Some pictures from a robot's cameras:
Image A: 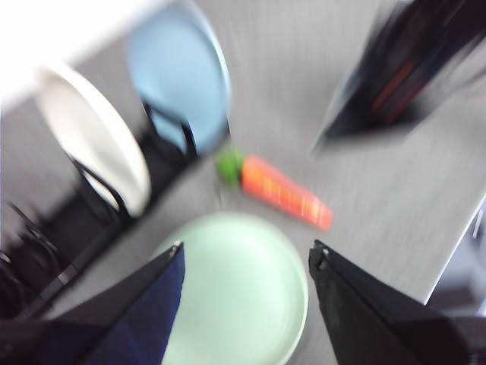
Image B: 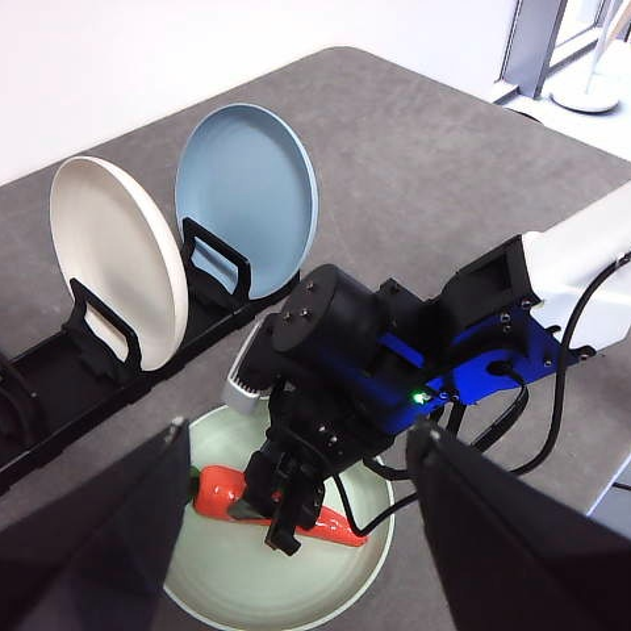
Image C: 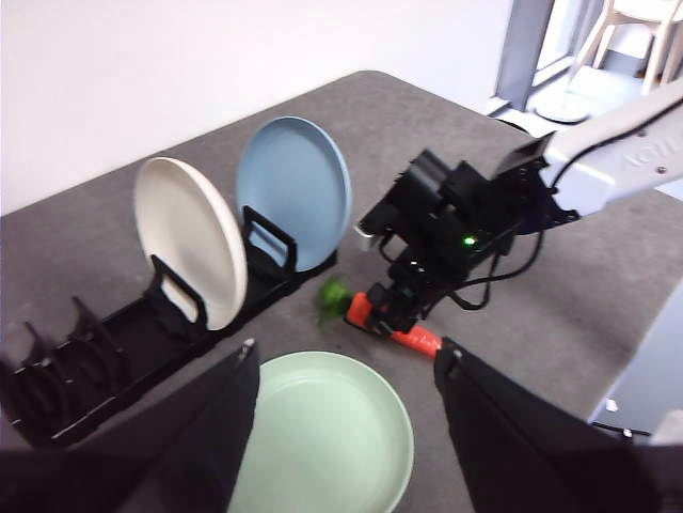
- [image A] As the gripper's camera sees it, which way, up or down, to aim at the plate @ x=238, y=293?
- Down
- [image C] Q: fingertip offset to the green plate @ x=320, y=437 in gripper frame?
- Left 1.2 inches, down 11.0 inches and forward 11.5 inches
